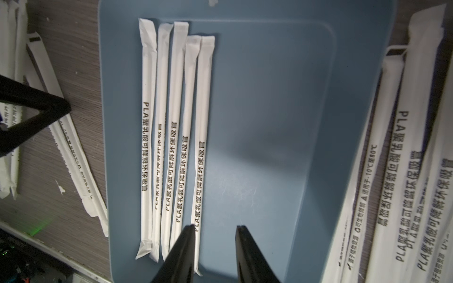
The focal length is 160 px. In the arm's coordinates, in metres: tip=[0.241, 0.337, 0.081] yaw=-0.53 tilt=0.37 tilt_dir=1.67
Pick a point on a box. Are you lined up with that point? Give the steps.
Box: at (269, 122)
Spot straight below the gripper: (235, 186)
Offset right in the picture ≈ 0.028 m
Offset up in the picture ≈ 0.058 m
Picture right, in the arm's axes = (cos(yaw), sin(yaw)) = (cos(-0.53), sin(-0.53)) = (0.863, -0.506)
Picture up, in the arm's axes = (-sin(yaw), cos(yaw)) = (0.506, 0.863)
Move = offset right × picture right + offset up × picture up = 0.028 × (0.863, -0.506) + 0.058 × (0.506, 0.863) = (0.054, 0.036) m
New position = tip + move = (0.241, 0.337) + (0.054, 0.036) = (0.295, 0.373) m
Distance to move = √(0.054² + 0.036²) = 0.065 m
Lined up (within 0.02 m)? 0.065 ≥ 0.02, so no
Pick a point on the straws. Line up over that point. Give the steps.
Straws: at (176, 97)
Spot straight below the gripper: (235, 186)
Offset right in the picture ≈ -0.057 m
Offset up in the picture ≈ 0.079 m
Picture right, in the arm's axes = (cos(yaw), sin(yaw)) = (cos(-0.53), sin(-0.53)) = (0.863, -0.506)
Picture up, in the arm's axes = (-sin(yaw), cos(yaw)) = (0.506, 0.863)
Move = offset right × picture right + offset up × picture up = -0.057 × (0.863, -0.506) + 0.079 × (0.506, 0.863) = (-0.009, 0.097) m
New position = tip + move = (0.241, 0.337) + (-0.009, 0.097) = (0.232, 0.434) m
Distance to move = √((-0.009)² + 0.097²) = 0.097 m
Lined up to begin with (within 0.02 m)? 0.097 ≥ 0.02, so no
